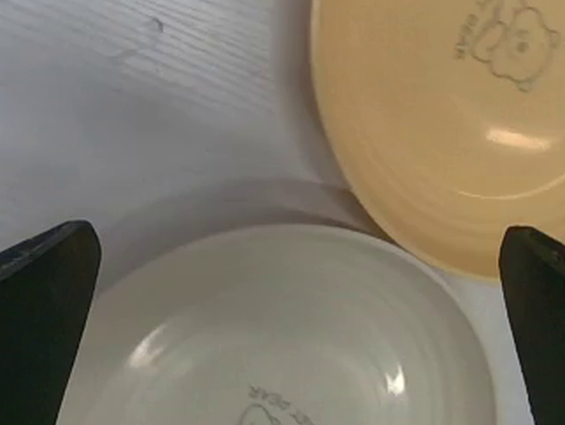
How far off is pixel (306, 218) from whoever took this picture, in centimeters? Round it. Pixel (306, 218) sits about 27 centimeters away.
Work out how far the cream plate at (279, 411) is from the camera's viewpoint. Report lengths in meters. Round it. Its depth is about 0.28 meters.
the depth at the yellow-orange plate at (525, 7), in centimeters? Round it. Depth: 27 centimeters.
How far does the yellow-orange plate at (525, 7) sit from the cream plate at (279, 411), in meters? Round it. Estimated: 0.19 meters.
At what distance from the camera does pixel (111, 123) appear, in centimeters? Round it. I'd say 24 centimeters.
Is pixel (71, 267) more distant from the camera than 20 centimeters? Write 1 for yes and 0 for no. 0
